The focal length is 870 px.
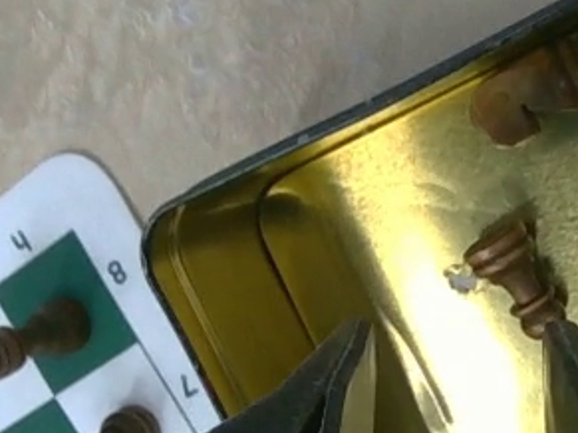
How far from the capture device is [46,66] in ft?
0.844

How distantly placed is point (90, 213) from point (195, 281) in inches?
2.75

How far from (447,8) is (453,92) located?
20 mm

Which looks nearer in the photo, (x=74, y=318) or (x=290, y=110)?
(x=290, y=110)

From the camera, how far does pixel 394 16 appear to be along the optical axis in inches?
8.28

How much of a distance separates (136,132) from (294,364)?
79 mm

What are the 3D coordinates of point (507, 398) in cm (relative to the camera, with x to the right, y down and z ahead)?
(5.5, 4.6, 21.1)

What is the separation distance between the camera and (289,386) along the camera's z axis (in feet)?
0.371

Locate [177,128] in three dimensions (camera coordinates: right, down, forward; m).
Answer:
(-0.028, -0.023, 0.242)

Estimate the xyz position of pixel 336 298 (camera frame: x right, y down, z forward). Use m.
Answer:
(0.013, 0.021, 0.226)

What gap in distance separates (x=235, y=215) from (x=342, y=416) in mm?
122

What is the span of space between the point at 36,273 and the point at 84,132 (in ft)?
0.149

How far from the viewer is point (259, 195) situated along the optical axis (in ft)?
0.742

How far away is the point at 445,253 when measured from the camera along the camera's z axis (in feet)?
0.695

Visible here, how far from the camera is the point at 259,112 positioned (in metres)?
0.231

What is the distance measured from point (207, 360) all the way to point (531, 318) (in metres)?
0.073

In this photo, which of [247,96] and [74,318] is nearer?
[247,96]

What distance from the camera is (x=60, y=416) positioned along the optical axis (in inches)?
10.80

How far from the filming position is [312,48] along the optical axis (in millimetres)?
221

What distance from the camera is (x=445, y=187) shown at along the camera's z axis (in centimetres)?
20.9
